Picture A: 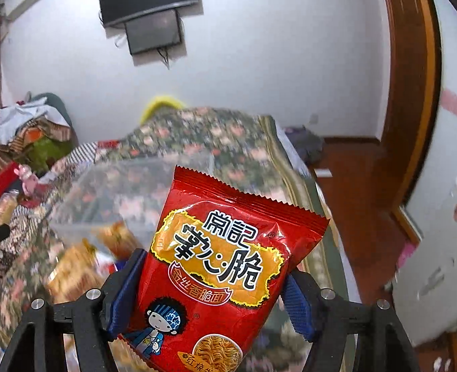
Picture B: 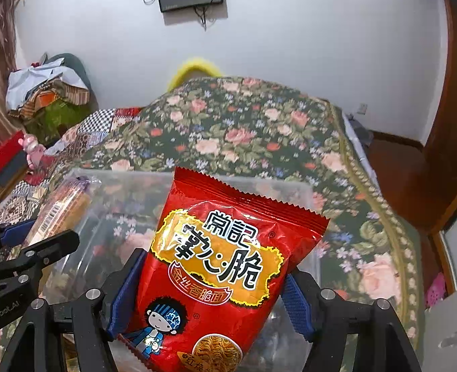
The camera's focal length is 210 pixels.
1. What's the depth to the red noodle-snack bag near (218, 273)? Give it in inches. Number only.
3
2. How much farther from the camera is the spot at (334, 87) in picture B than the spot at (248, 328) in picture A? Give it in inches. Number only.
46
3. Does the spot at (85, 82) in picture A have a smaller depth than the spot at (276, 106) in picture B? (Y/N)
N
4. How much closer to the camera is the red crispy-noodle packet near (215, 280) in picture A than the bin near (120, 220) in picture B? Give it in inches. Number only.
6
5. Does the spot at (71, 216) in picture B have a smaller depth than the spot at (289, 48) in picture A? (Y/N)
Y
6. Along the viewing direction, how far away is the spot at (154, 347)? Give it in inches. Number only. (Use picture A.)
3
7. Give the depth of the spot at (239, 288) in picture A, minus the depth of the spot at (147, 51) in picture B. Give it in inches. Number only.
-42
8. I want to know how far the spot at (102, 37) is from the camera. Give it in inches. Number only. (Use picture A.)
42
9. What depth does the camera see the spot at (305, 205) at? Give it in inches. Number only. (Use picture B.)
6
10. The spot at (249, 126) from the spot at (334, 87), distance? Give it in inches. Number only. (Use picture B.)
48
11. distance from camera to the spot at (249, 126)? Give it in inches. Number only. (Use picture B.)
18
